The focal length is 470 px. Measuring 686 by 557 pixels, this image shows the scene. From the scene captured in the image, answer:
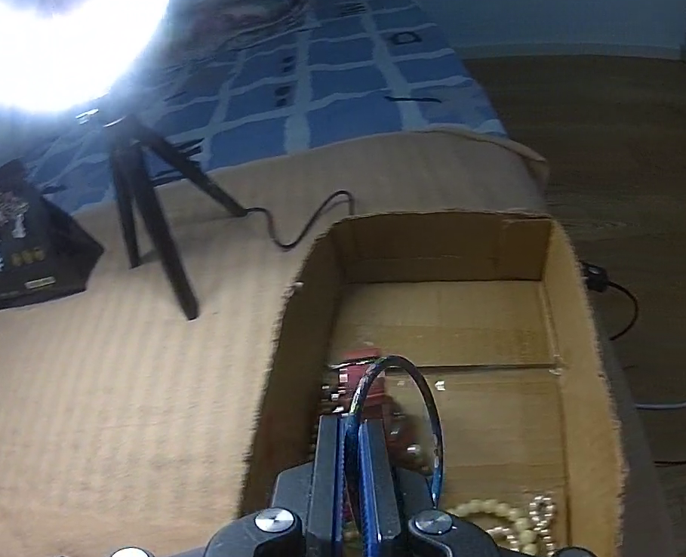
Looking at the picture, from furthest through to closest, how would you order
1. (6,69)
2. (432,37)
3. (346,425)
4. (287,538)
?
(432,37), (6,69), (346,425), (287,538)

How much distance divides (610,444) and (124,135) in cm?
39.3

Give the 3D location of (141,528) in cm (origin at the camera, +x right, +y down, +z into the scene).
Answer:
(-13.6, 16.6, 25.8)

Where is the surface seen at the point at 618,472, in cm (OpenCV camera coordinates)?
(12.7, 8.7, 17.2)

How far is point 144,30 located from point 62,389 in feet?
1.016

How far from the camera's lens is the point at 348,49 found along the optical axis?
0.832 m

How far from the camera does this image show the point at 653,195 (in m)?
0.864

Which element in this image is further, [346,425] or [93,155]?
[93,155]

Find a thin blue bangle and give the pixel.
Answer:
(433, 426)

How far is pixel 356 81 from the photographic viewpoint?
70.0cm

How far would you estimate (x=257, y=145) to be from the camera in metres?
0.607

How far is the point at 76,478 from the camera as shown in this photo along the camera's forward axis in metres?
0.292

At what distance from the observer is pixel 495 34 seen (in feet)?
4.651

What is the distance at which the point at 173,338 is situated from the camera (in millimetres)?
377

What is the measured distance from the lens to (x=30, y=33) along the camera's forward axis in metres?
0.255

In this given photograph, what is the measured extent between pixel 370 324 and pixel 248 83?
64.3 centimetres

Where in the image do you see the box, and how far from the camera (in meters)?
[595, 388], 0.214 meters

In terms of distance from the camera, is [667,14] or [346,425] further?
[667,14]

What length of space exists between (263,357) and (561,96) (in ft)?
4.190
